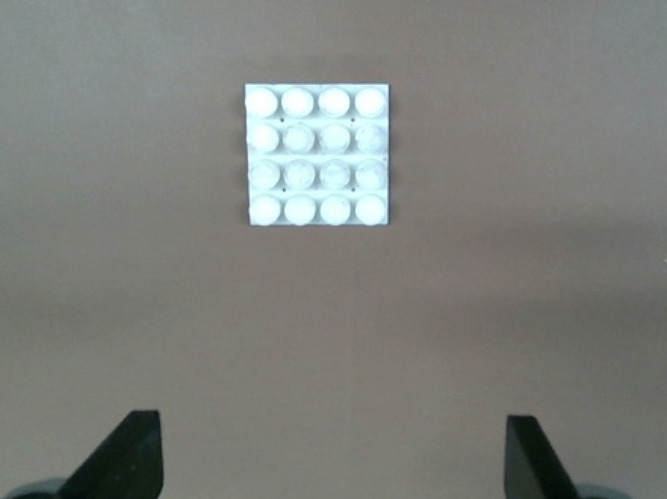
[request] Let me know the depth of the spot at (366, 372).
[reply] 58.1 cm
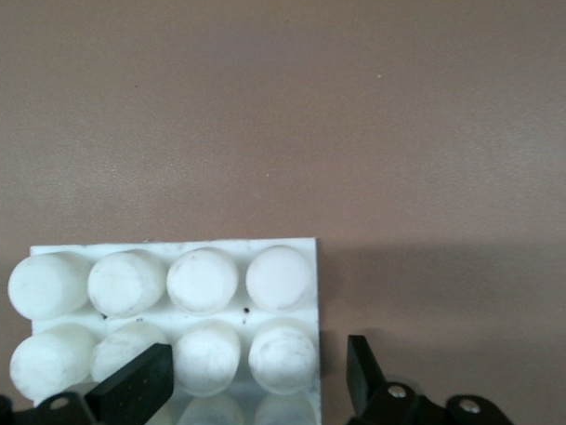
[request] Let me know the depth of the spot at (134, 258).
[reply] 15.0 cm
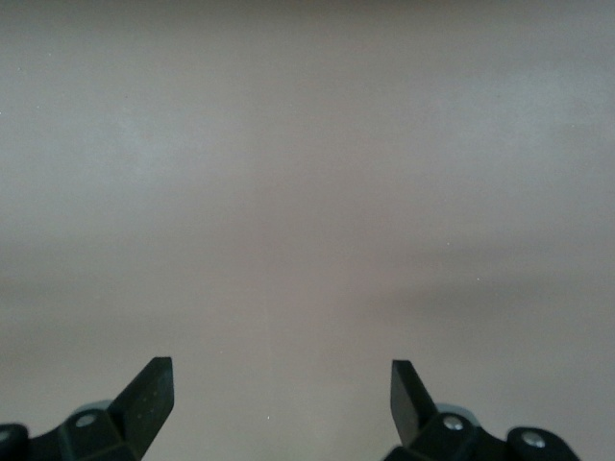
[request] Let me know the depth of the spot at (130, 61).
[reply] 55.8 cm
